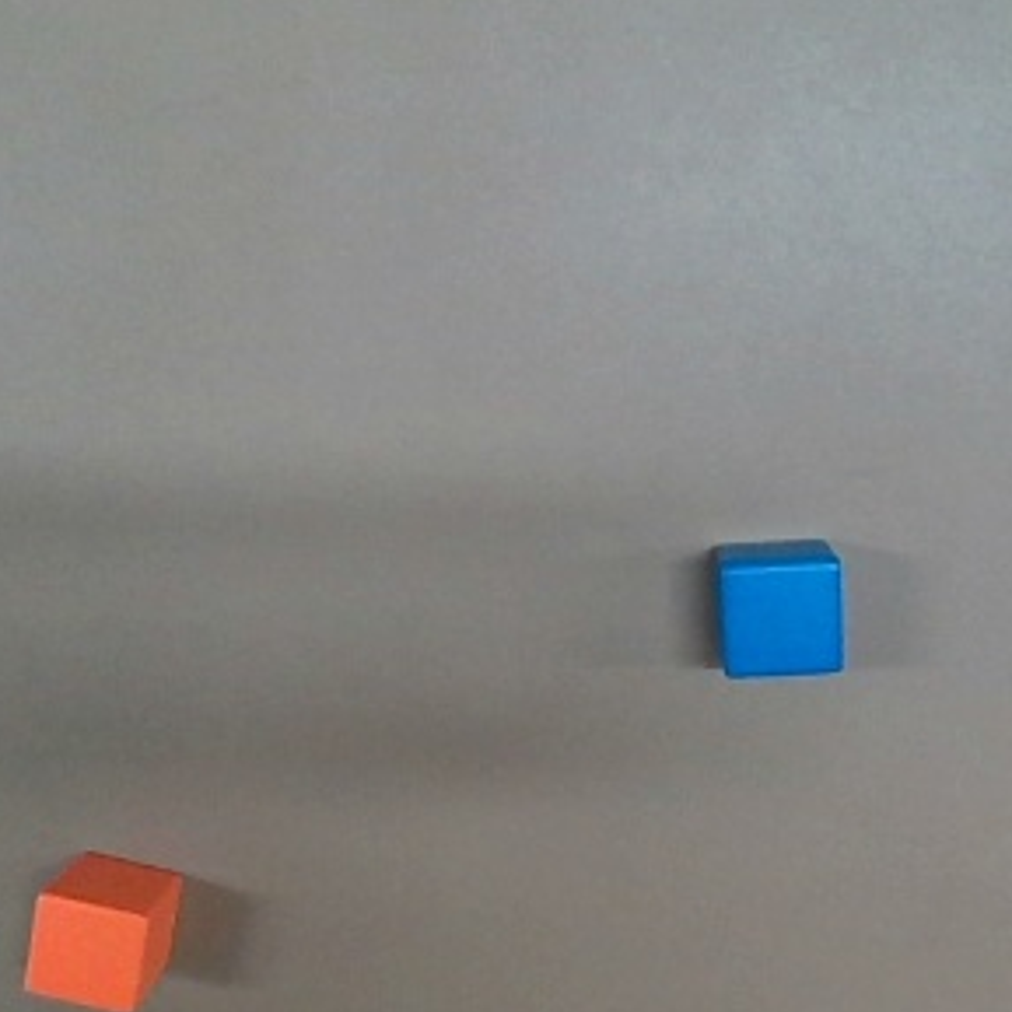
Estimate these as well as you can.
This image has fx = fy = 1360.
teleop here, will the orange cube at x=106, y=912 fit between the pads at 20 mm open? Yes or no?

no

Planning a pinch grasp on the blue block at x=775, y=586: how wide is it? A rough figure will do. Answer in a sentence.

Side to side, the width of the blue block at x=775, y=586 is about 50 mm.

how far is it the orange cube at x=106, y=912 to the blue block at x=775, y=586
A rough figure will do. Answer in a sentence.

The orange cube at x=106, y=912 and the blue block at x=775, y=586 sit about 326 mm from each other.

